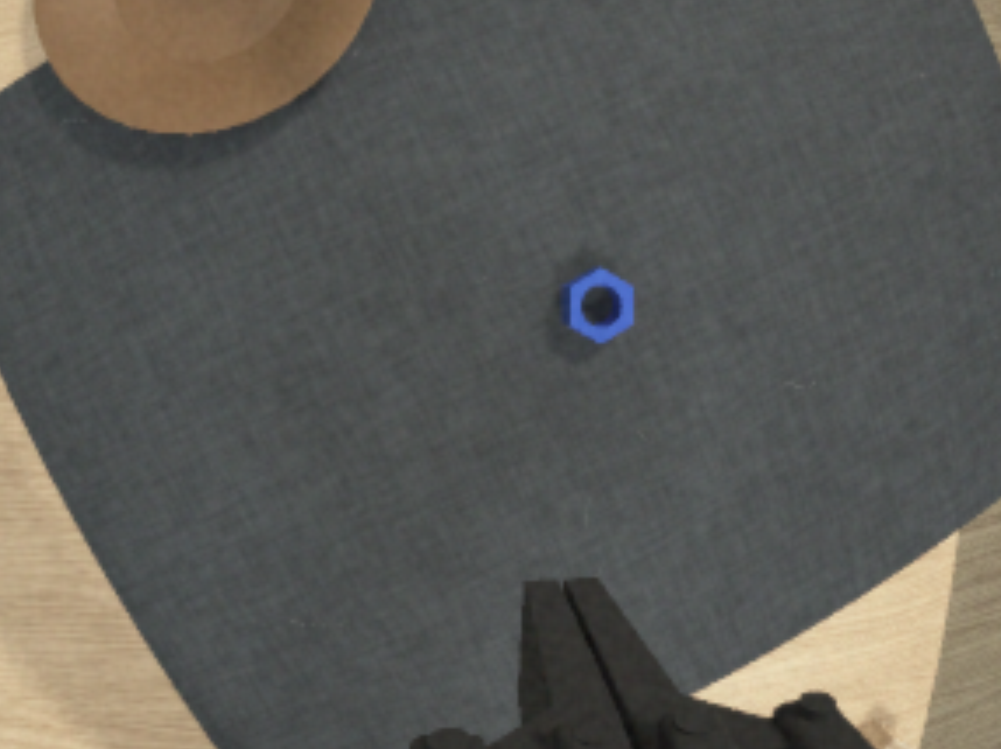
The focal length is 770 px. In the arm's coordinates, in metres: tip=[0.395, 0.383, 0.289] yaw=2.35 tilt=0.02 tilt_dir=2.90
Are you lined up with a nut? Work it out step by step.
Nut: at (617, 306)
Going straight down, the gripper lands at: (459, 415)
Offset right in the image ≈ 0.063 m
Offset up in the image ≈ 0.044 m
Image right, in the arm's axes = (cos(yaw), sin(yaw)) = (cos(2.35), sin(2.35)) = (-0.703, 0.711)
Image up, in the arm's axes = (-sin(yaw), cos(yaw)) = (-0.711, -0.703)
Move = offset right × image right + offset up × image up = 0.063 × (-0.703, 0.711) + 0.044 × (-0.711, -0.703) = (-0.076, 0.014) m
Target = tip + move = (0.395, 0.383) + (-0.076, 0.014) = (0.319, 0.397) m
Distance to move = √((-0.076)² + 0.014²) = 0.077 m
Lined up (within 0.02 m)? 0.077 ≥ 0.02, so no
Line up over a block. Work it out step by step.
Block: at (887, 743)
Going straight down, the gripper lands at: (459, 415)
Offset right in the image ≈ 0.230 m
Offset up in the image ≈ -0.185 m
Image right, in the arm's axes = (cos(yaw), sin(yaw)) = (cos(2.35), sin(2.35)) = (-0.703, 0.711)
Image up, in the arm's axes = (-sin(yaw), cos(yaw)) = (-0.711, -0.703)
Move = offset right × image right + offset up × image up = 0.230 × (-0.703, 0.711) + (-0.185) × (-0.711, -0.703) = (-0.030, 0.294) m
Target = tip + move = (0.395, 0.383) + (-0.030, 0.294) = (0.365, 0.677) m
Distance to move = √((-0.030)² + 0.294²) = 0.296 m
Lined up before the move (within 0.02 m)? 0.296 ≥ 0.02, so no
